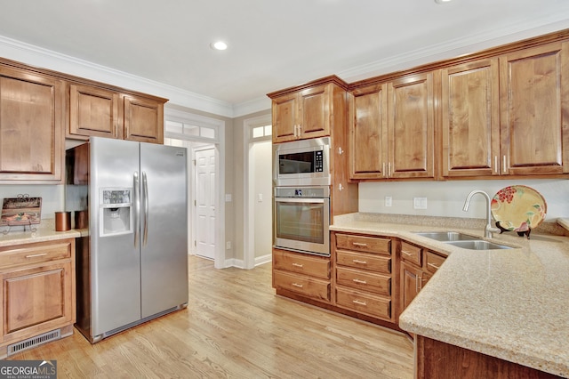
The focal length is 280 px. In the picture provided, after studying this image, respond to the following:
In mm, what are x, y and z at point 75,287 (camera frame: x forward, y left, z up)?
(2518, 1859, -872)

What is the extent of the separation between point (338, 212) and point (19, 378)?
9.52ft

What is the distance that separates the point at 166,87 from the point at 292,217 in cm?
247

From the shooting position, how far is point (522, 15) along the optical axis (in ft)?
7.67

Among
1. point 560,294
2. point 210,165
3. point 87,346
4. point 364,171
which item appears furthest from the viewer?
point 210,165

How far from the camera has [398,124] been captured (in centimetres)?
281

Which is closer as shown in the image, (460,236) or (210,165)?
(460,236)

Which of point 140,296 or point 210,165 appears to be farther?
point 210,165

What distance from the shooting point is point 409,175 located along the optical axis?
9.08 feet

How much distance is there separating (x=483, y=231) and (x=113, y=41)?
380cm

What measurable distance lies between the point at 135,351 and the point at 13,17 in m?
2.87

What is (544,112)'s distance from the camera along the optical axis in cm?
213

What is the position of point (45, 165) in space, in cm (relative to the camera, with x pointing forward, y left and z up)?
(256, 216, 22)

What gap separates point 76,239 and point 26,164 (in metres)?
0.77

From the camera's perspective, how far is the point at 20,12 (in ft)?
7.33

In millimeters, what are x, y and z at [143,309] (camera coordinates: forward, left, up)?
(2711, 1347, -1143)

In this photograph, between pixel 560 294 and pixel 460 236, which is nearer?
pixel 560 294

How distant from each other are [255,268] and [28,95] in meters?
3.48

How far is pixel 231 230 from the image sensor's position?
4746 mm

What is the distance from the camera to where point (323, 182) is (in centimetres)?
292

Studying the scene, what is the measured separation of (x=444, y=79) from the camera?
255 centimetres

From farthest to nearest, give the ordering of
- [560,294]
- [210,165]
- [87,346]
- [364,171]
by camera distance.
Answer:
[210,165]
[364,171]
[87,346]
[560,294]

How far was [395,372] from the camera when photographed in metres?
1.98
